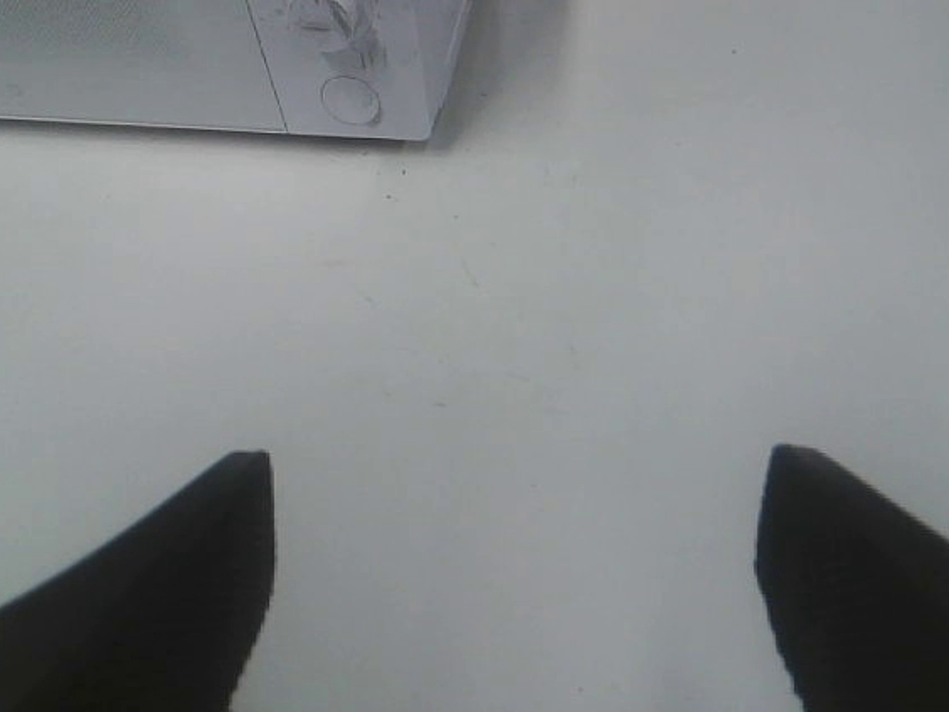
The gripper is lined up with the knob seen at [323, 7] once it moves 93 millimetres to the left and 53 millimetres up.
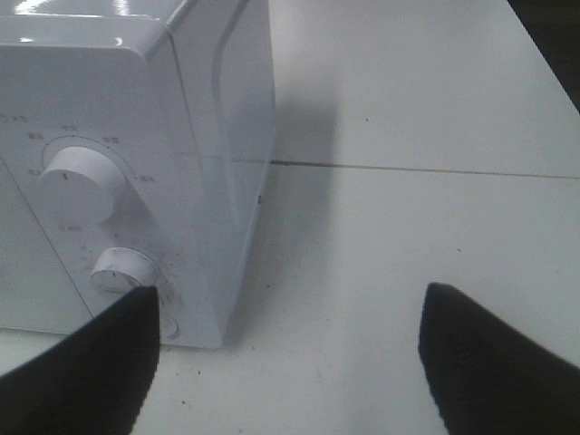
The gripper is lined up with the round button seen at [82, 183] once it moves 97 millimetres to the left and 2 millimetres up.
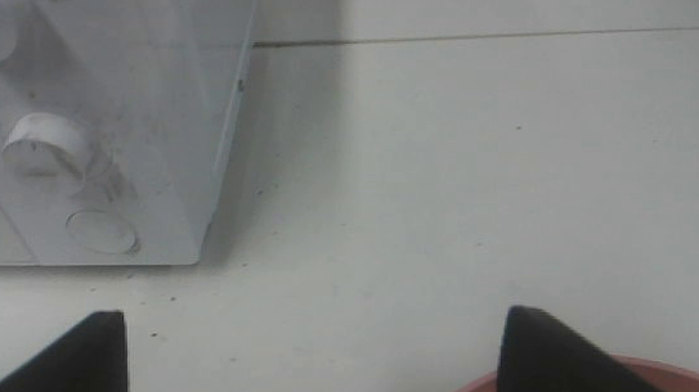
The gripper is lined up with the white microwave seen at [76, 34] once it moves 88 millimetres to the left and 39 millimetres up.
